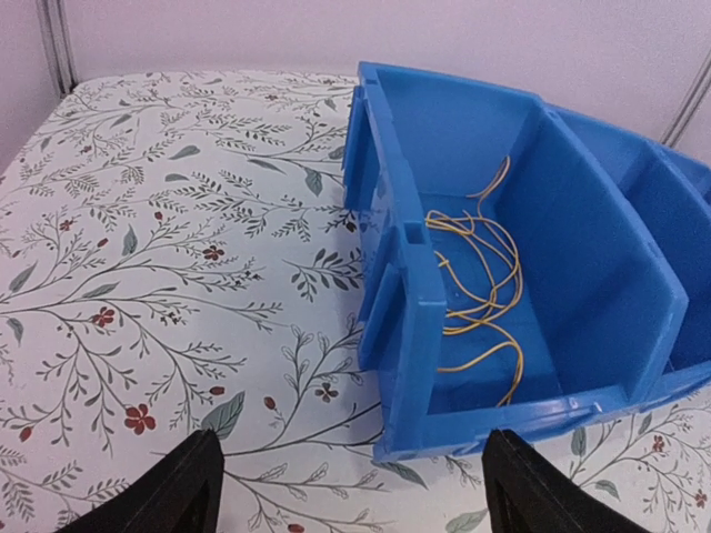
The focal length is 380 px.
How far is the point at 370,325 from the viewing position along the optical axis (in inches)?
6.71

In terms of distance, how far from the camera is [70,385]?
0.580 feet

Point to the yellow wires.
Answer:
(489, 300)

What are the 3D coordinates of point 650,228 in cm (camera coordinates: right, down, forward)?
(29.0, -3.2, 29.0)

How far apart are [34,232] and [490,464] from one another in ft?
1.143

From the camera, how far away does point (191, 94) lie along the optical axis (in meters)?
0.405

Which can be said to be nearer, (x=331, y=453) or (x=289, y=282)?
(x=331, y=453)

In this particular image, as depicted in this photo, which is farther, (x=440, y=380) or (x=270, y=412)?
(x=440, y=380)

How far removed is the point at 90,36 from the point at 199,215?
41.5 cm

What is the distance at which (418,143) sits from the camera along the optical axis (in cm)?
28.9

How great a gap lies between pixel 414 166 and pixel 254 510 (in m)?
0.272

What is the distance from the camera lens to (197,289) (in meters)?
0.238

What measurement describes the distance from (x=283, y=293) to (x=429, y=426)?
13.6 centimetres

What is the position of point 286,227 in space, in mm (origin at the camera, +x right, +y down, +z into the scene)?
(-51, -26, 286)

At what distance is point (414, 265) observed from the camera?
0.129 metres

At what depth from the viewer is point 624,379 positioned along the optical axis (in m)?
0.167

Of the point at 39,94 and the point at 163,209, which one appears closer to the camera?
the point at 163,209

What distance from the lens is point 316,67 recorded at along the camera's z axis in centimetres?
50.8
